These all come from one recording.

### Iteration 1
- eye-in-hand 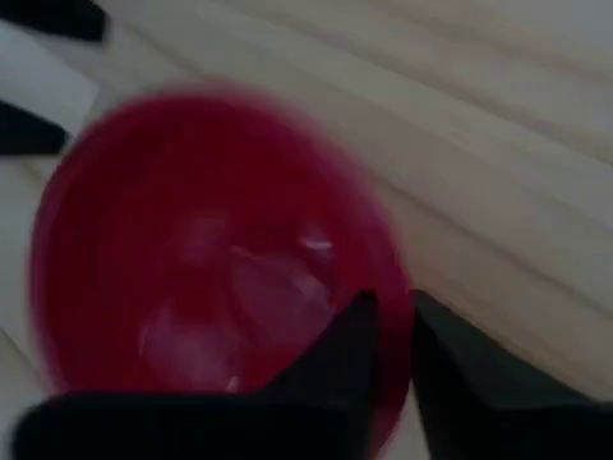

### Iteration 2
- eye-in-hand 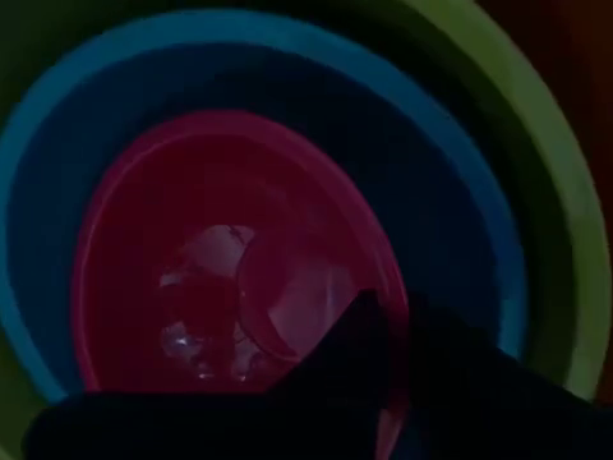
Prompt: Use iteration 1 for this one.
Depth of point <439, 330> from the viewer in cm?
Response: Close to 7.7 centimeters.

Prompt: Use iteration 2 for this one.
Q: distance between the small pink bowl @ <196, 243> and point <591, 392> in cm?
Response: Straight line: 11.9 centimeters.

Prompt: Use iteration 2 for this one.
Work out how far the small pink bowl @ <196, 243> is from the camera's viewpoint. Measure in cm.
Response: It's about 13.6 centimeters away.

